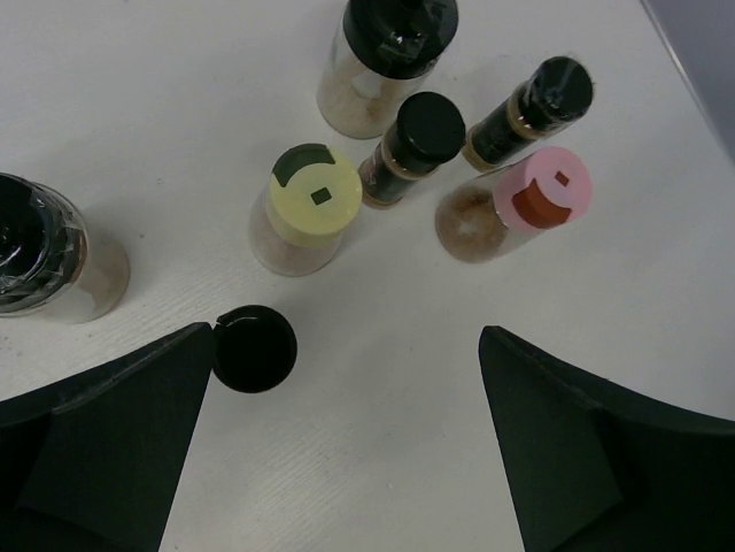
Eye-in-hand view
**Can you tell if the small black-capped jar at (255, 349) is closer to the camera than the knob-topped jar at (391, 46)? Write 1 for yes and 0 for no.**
1

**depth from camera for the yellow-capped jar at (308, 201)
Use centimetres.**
Approximately 21.7 cm.

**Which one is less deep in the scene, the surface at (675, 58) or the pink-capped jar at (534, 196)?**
The pink-capped jar at (534, 196).

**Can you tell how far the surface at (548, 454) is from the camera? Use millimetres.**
Approximately 95 mm.

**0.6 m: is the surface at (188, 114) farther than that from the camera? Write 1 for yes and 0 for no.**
0

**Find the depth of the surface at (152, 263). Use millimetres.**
Approximately 293 mm.

